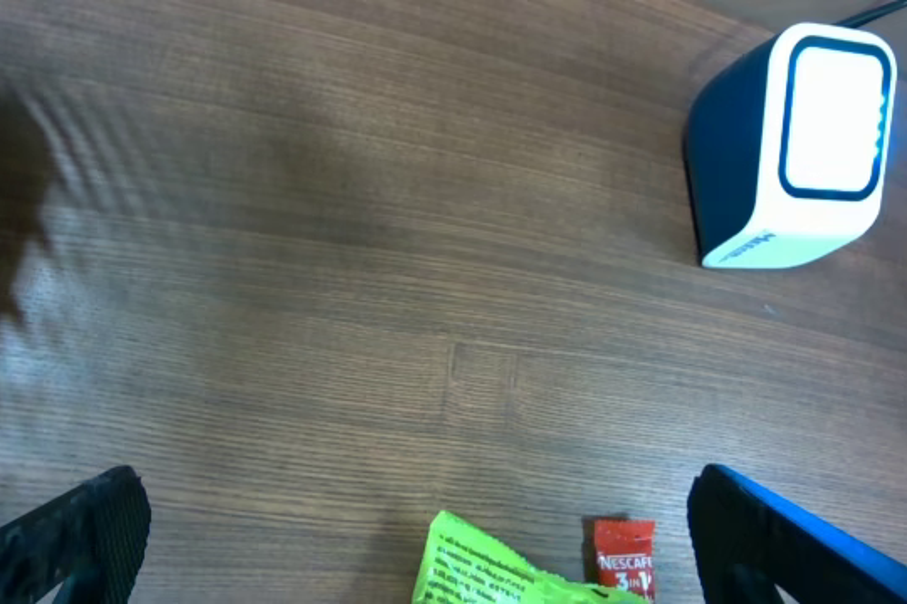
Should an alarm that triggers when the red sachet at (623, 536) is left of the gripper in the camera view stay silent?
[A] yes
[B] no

A

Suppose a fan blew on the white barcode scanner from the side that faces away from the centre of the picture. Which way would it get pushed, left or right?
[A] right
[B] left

B

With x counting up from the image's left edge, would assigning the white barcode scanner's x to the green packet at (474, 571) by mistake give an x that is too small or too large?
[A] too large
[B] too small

A

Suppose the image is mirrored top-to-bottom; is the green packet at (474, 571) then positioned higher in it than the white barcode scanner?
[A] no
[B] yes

B

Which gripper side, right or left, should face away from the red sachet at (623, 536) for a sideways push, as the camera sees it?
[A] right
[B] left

B

